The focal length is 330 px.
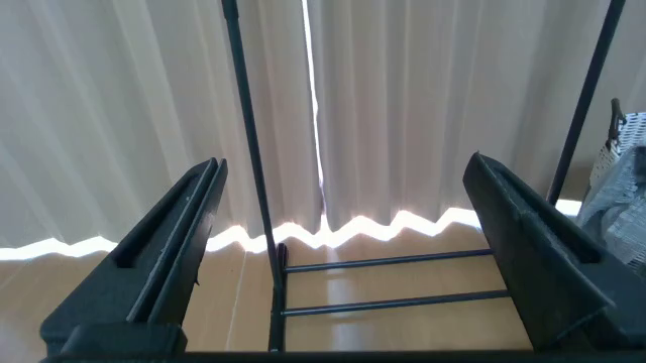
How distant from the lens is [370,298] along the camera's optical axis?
98.6 centimetres

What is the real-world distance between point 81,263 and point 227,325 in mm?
689

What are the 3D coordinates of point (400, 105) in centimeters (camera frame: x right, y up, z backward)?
(24.2, 22.4, -97.8)

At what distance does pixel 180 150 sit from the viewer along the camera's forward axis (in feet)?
3.550

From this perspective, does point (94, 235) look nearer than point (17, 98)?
No

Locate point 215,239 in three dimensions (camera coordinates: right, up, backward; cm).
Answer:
(-38.6, -21.9, -124.8)

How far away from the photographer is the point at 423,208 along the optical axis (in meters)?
1.133

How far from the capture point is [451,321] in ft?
2.930

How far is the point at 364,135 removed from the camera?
40.36 inches

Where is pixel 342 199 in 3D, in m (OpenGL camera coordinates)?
(0.084, -0.061, -1.136)

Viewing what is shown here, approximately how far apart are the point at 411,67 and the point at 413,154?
0.876ft

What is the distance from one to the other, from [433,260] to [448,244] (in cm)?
9.6

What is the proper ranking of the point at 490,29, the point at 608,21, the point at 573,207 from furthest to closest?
the point at 573,207 > the point at 490,29 > the point at 608,21

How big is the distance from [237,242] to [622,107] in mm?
1295

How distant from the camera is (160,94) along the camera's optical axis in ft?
3.270

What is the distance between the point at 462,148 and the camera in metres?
1.028

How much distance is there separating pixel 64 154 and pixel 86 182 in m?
0.111

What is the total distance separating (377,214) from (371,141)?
0.270 metres

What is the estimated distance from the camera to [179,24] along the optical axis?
2.978ft

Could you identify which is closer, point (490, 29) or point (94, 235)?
point (490, 29)

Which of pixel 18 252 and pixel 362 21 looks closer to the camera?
pixel 362 21

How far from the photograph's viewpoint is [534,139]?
0.995 m

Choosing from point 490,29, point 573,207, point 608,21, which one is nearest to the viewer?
point 608,21
